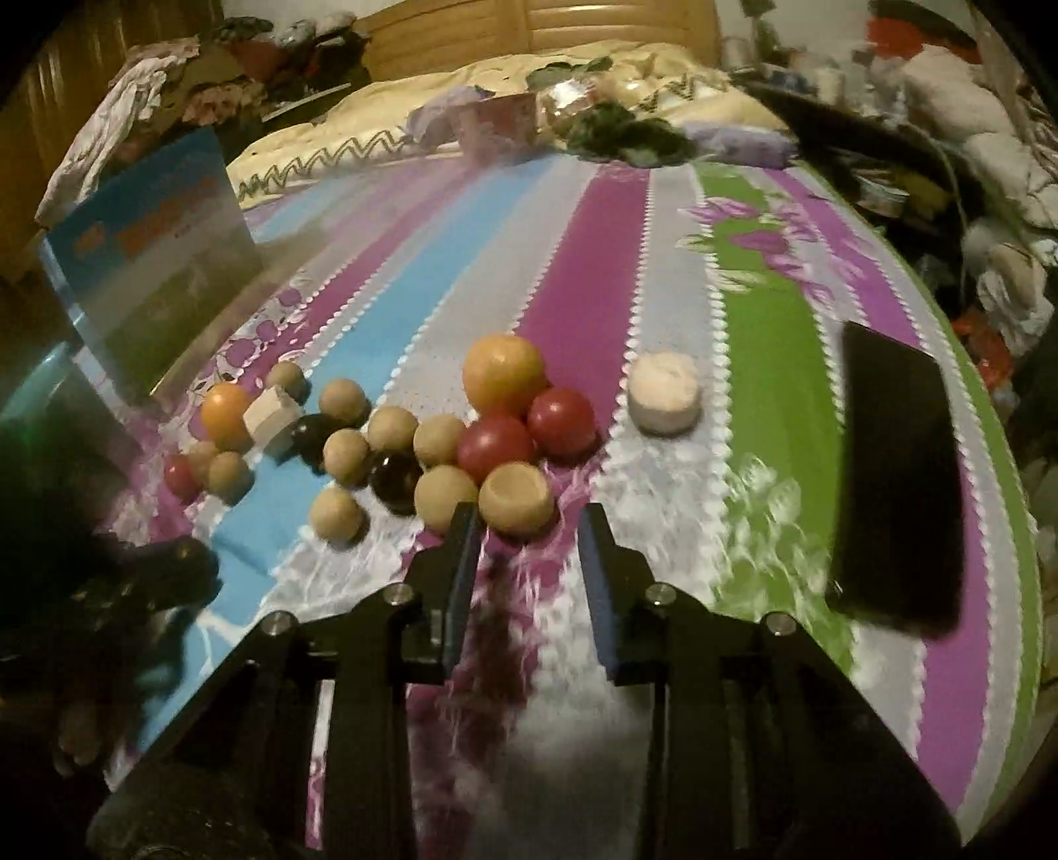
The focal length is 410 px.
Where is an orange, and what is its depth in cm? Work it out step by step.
Position in the image: (504, 373)
Opposite edges: (461, 376), (546, 376)
Size in the image = 546 - 461 = 85 px
True size ≈ 3.6 cm
Depth = focal length · true size / size in the image = 410 · 3.6 / 85 = 17.4 cm
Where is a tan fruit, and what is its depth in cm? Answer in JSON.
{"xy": [516, 507], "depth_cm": 13.4}
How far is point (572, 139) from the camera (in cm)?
45.8
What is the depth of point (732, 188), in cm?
31.2
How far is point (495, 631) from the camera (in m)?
0.121
